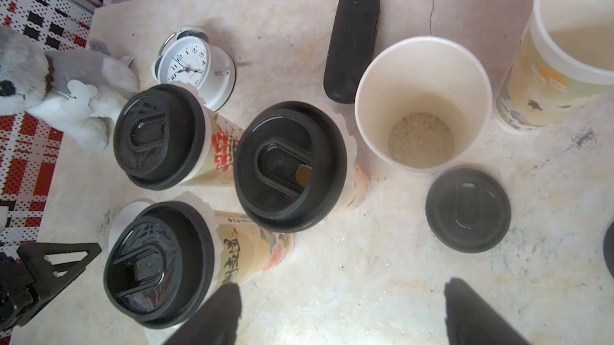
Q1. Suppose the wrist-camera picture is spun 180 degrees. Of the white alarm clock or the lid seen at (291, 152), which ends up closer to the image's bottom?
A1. the white alarm clock

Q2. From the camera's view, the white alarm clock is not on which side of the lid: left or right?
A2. right

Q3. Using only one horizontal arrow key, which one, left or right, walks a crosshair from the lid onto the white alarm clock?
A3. left

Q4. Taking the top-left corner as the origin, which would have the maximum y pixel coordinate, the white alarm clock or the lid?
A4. the lid

